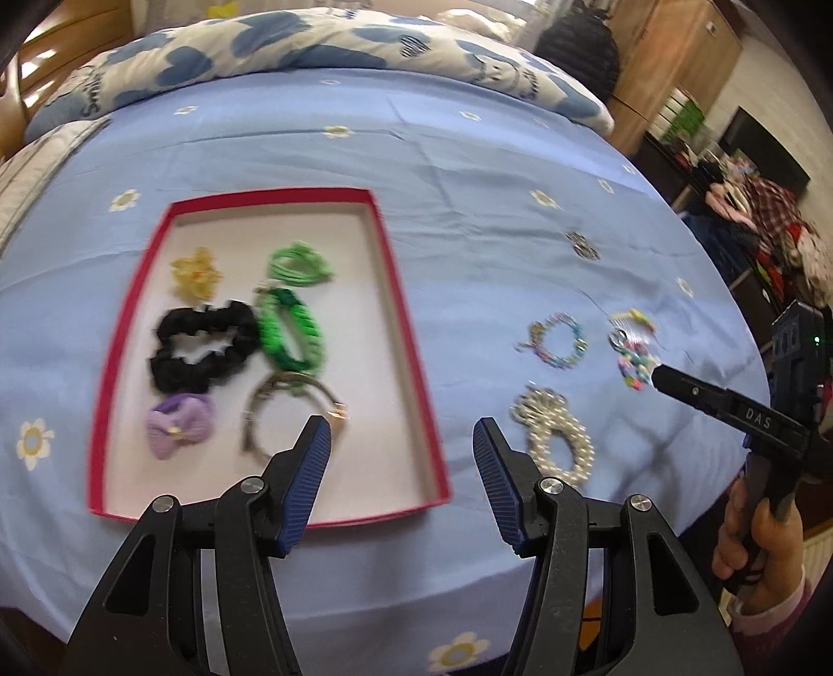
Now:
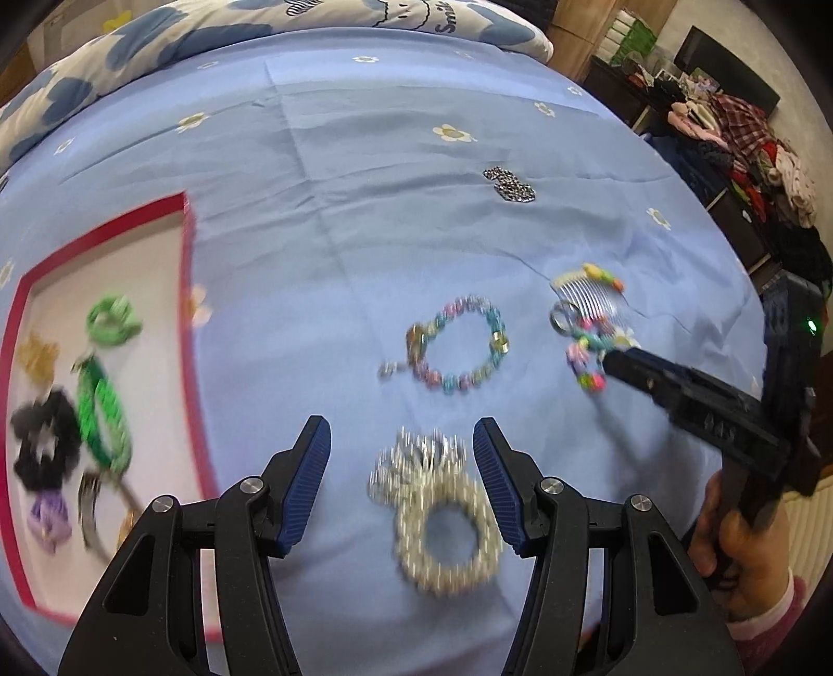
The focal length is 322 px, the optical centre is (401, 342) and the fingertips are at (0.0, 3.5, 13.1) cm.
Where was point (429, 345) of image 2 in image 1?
[543, 337]
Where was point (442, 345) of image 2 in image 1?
[549, 338]
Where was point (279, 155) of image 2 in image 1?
[427, 185]
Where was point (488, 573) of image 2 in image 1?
[583, 477]
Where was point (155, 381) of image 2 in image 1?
[352, 319]
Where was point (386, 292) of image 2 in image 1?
[516, 299]
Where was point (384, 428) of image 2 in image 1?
[520, 379]
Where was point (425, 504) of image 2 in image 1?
[547, 427]
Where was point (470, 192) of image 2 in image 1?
[559, 246]
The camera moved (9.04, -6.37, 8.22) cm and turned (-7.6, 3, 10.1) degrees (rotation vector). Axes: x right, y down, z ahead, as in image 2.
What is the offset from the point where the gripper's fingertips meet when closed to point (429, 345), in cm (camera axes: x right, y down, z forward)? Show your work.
Match in image 1: (543, 337)
Lens distortion: too large to triangulate
Estimated depth ≈ 19.0 cm
Right of the camera = (x - centre x) × depth / focal length = (429 - 401) × 19.0 / 322 = 1.7 cm
Down from the camera = (y - centre y) × depth / focal length = (345 - 342) × 19.0 / 322 = 0.2 cm
From the fingertips = (right, down, depth) - fingertips = (1.7, 0.2, 19.0) - (0.0, 3.5, 13.1) = (1.7, -3.3, 5.9) cm
Between the fingers? no
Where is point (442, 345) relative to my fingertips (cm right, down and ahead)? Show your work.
Match in image 1: (549, 338)
Lens distortion: too large to triangulate
Estimated depth ≈ 19.2 cm
Right of the camera = (x - centre x) × depth / focal length = (442 - 401) × 19.2 / 322 = 2.4 cm
Down from the camera = (y - centre y) × depth / focal length = (345 - 342) × 19.2 / 322 = 0.2 cm
From the fingertips = (right, down, depth) - fingertips = (2.4, 0.2, 19.2) - (0.0, 3.5, 13.1) = (2.4, -3.3, 6.1) cm
Between the fingers? no
